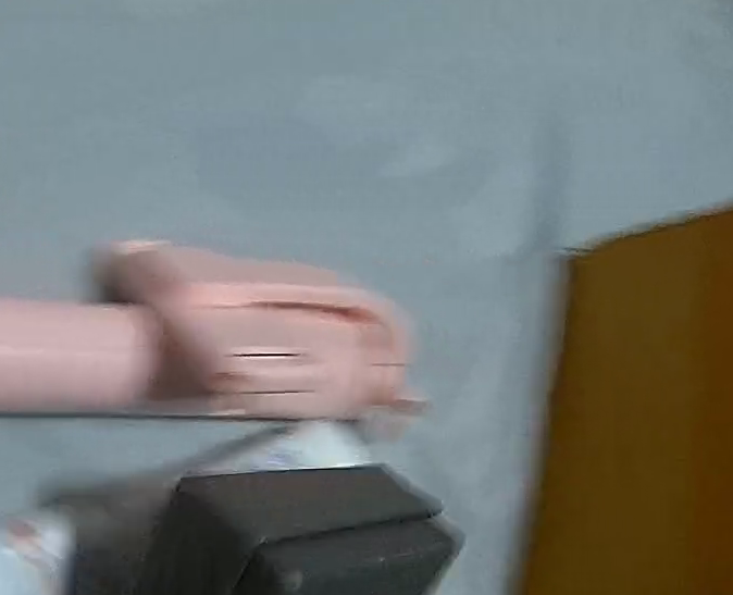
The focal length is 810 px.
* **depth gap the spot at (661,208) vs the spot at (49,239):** 14 inches
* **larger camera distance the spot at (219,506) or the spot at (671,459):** the spot at (671,459)
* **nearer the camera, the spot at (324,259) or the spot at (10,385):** the spot at (10,385)
